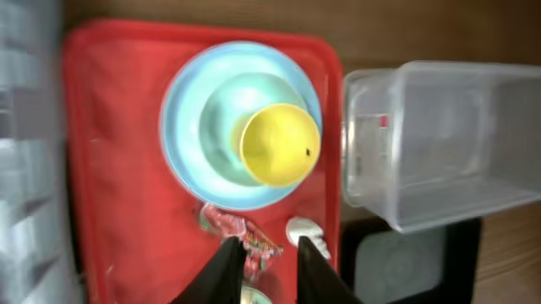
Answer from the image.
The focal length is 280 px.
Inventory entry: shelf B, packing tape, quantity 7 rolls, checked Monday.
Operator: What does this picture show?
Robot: A blurry view from above of a tray holding stacked dishes, a crumpled wrapper and a small white item, with a clear tub beside it and dark gripper fingers at the bottom edge.
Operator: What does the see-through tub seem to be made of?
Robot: Clear plastic
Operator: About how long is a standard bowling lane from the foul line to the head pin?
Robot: A standard bowling lane is about 18 metres (60 feet) long from the foul line to the head pin.
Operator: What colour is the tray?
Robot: Red
Operator: Can you tell me which is farther away, point 481,272 or the small yellow cup at pixel 281,144?
Robot: point 481,272
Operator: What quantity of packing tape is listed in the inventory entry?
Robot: 7 rolls
